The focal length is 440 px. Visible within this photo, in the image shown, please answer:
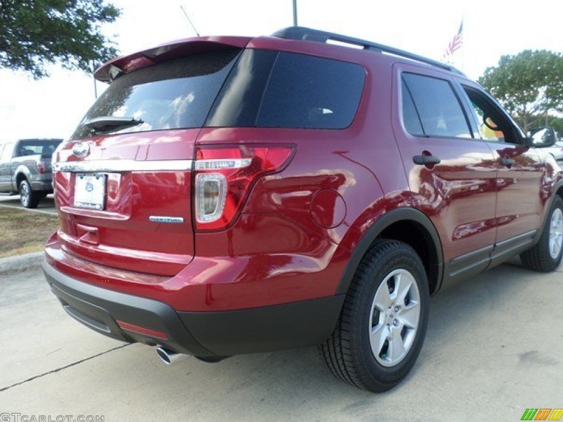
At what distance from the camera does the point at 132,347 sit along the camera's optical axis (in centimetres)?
304

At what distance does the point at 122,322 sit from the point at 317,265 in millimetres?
905

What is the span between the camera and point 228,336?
1844 mm

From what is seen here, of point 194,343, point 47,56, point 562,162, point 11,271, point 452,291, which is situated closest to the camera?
point 194,343

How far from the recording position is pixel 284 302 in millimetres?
1881

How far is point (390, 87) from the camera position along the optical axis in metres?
2.53

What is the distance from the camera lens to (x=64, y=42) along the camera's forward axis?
335 inches

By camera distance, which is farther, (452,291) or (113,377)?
(452,291)

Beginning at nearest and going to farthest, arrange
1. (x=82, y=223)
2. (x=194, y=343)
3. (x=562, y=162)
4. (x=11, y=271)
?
(x=194, y=343)
(x=82, y=223)
(x=11, y=271)
(x=562, y=162)

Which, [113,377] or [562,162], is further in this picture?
[562,162]

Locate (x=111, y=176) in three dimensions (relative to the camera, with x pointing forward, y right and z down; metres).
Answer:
(2.07, -0.79, -0.16)

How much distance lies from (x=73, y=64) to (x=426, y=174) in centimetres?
931

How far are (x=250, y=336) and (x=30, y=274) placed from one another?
4.05 m

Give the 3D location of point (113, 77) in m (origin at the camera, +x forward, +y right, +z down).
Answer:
(2.64, -1.00, -0.79)

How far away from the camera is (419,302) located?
253 cm

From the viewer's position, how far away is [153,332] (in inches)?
74.7

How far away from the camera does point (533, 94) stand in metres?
35.2

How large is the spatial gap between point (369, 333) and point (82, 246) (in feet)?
4.98

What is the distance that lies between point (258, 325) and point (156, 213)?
64cm

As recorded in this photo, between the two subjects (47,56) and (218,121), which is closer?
(218,121)

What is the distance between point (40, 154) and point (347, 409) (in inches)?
385

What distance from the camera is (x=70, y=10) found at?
8678mm

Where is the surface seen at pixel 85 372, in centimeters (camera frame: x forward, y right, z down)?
(271, -120, 99)
